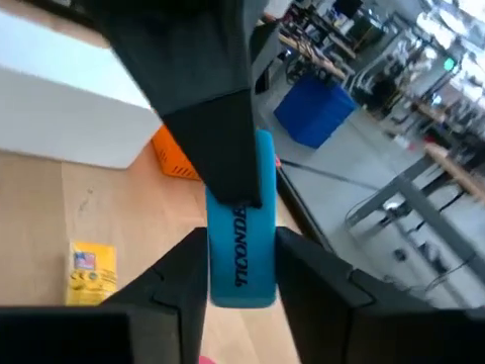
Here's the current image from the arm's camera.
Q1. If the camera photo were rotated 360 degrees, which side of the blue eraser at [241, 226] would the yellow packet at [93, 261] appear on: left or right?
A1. left

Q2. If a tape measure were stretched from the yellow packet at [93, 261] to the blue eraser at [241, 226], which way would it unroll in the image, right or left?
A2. right

